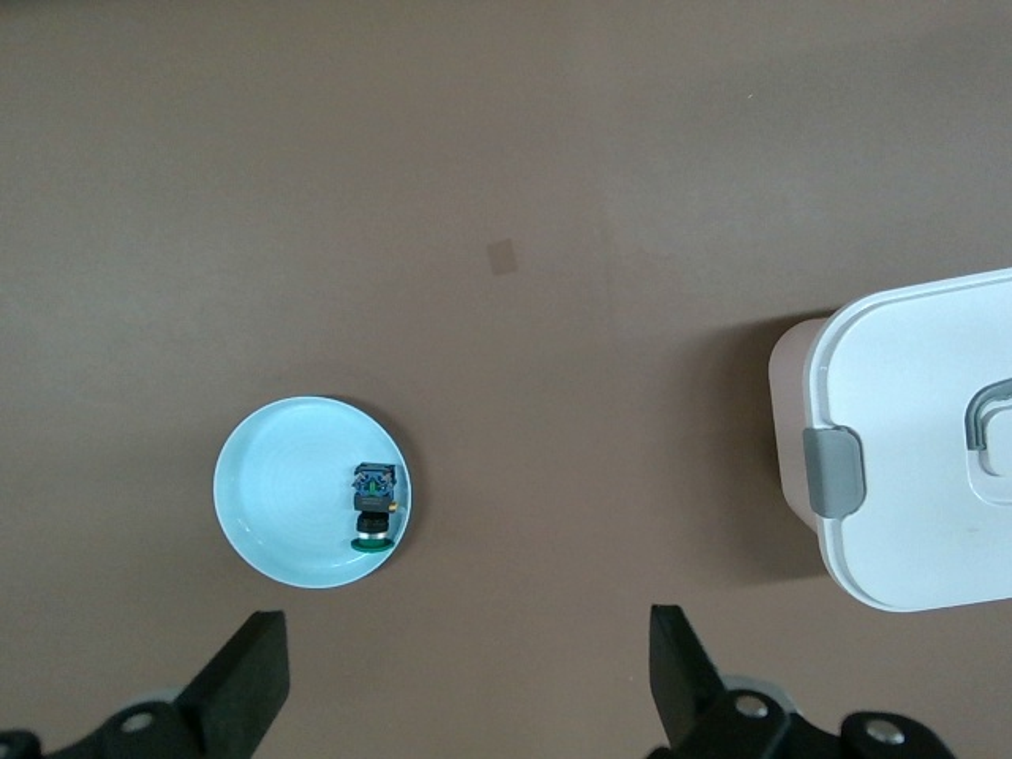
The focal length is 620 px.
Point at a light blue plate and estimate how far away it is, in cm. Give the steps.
Location: (290, 459)
Opposite edges: (312, 397), (312, 587)
Size in the image = 587 − 397 = 190 px
Real size ≈ 18.1 cm
Distance from the camera = focal length × real size / size in the image = 620 × 18.1 / 190 = 59.1 cm
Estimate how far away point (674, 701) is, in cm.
12.6
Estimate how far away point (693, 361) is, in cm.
57.1
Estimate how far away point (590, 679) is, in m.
0.608
